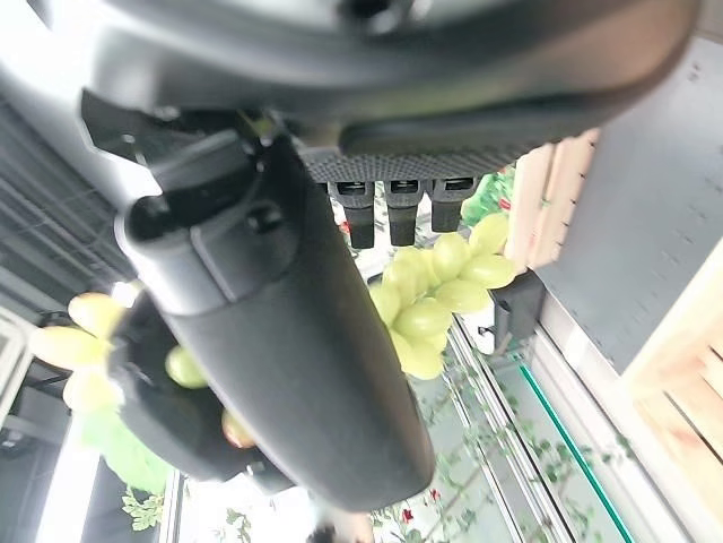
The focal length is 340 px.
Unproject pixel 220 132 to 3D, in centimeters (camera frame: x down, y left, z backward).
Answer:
(-2.2, 2.1, -5.1)

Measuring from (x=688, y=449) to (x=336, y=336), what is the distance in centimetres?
64.2

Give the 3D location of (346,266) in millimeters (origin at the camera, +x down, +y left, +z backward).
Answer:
(-3, 3, -66)

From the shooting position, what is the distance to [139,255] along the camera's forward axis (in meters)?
0.051

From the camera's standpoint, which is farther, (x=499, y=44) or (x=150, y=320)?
(x=150, y=320)

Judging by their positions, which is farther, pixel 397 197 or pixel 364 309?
pixel 397 197

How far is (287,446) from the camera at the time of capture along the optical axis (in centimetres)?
7.1

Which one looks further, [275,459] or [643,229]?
[643,229]

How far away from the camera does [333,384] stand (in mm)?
65

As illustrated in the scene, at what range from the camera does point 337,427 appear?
0.070 m

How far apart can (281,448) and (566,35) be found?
0.082 meters

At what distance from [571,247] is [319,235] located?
0.824 m

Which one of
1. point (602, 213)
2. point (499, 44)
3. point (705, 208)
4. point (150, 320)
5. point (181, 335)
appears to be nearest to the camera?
point (499, 44)

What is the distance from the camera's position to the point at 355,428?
2.79 inches

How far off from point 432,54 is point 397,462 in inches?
3.11

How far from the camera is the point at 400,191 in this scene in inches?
5.22

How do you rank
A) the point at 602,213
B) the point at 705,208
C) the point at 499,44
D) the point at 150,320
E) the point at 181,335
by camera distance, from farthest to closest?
the point at 602,213 → the point at 705,208 → the point at 150,320 → the point at 181,335 → the point at 499,44

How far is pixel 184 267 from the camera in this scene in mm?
52

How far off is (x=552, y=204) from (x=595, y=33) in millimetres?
720

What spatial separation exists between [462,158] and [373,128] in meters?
0.025

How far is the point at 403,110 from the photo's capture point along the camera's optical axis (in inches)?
1.99

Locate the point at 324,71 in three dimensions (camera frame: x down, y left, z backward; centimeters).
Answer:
(-2.7, 0.4, -4.3)

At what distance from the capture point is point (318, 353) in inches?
2.44
